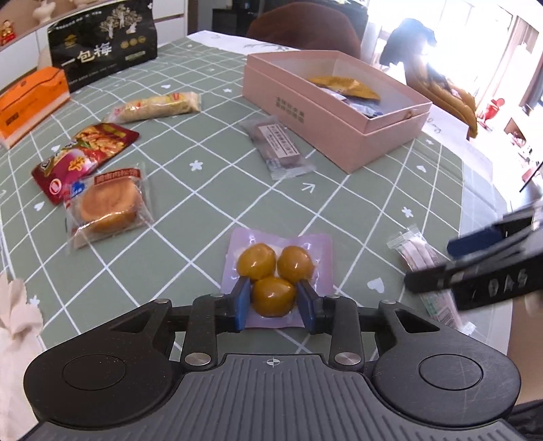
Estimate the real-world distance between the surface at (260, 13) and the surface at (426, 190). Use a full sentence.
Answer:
The actual distance between the surface at (260, 13) and the surface at (426, 190) is close to 2.389 m.
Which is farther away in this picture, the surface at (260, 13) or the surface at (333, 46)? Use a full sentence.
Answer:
Between the surface at (260, 13) and the surface at (333, 46), the one lying at greater depth is the surface at (260, 13).
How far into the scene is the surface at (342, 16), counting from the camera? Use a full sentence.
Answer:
The surface at (342, 16) is at a depth of 0.747 m.
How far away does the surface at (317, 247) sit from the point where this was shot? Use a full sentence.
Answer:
The camera's distance to the surface at (317, 247) comes out to 0.195 m.
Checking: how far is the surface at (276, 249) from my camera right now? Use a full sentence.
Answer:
The estimated depth of the surface at (276, 249) from the camera is 0.189 m.
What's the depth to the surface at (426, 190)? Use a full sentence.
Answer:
The z-distance from the camera to the surface at (426, 190) is 0.262 m.
